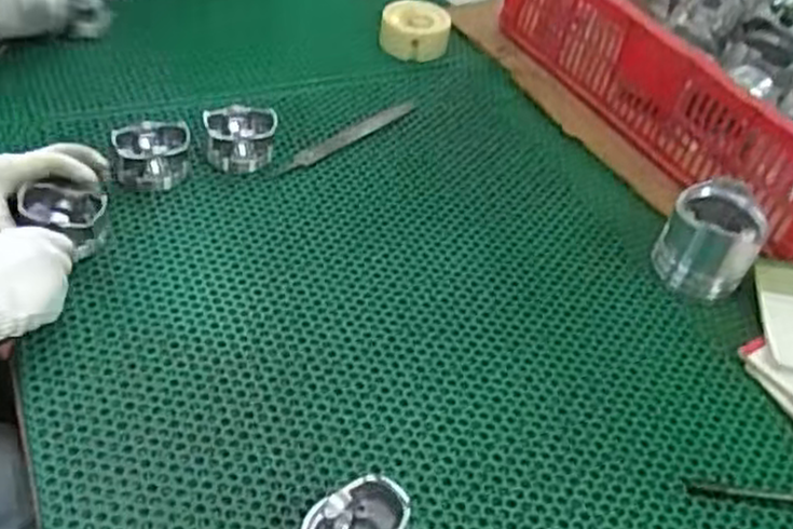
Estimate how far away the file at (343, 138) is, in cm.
99.7
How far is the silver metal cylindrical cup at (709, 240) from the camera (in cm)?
86.4
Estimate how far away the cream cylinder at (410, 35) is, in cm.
115.6
